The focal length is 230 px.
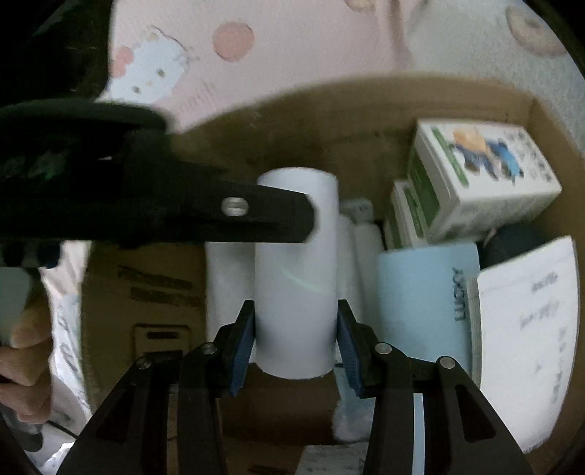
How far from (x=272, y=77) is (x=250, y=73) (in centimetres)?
3.5

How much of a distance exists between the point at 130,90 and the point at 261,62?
0.239 metres

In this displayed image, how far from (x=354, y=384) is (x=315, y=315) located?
0.124ft

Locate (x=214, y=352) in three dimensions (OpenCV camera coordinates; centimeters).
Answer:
(-3.0, 4.2, 7.5)

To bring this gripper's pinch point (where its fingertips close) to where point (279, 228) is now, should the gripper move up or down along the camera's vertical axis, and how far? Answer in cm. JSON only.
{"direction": "up", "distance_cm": 4.2}

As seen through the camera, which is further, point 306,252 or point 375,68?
point 375,68

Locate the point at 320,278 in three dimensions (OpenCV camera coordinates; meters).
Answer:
(0.013, 0.016, 0.102)

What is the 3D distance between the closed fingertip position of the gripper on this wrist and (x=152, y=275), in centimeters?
11.2

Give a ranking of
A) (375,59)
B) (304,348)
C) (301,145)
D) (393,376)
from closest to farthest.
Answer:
(393,376) → (304,348) → (301,145) → (375,59)

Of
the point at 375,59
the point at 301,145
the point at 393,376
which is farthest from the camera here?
the point at 375,59

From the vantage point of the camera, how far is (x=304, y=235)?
0.284ft

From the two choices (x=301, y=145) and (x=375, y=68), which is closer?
(x=301, y=145)

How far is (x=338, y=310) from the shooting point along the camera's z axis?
110 millimetres

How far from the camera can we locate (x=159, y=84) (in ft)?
0.827

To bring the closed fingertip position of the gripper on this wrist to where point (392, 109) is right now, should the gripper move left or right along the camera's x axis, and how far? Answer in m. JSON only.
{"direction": "right", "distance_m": 0.059}

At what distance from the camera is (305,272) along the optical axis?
0.330 ft

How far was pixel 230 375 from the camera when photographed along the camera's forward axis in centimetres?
6.7

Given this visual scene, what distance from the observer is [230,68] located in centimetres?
25.3

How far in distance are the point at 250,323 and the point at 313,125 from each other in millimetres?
117

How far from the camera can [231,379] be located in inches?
2.60

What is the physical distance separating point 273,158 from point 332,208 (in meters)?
0.064

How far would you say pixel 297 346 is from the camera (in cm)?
9.8

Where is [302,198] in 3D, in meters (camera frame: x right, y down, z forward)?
(0.004, -0.017, 0.085)

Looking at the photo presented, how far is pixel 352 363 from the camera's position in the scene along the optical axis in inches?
3.08

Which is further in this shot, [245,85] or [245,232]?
[245,85]

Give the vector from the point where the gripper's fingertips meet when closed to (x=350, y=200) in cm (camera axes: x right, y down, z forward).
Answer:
(4.8, -7.4, 6.0)
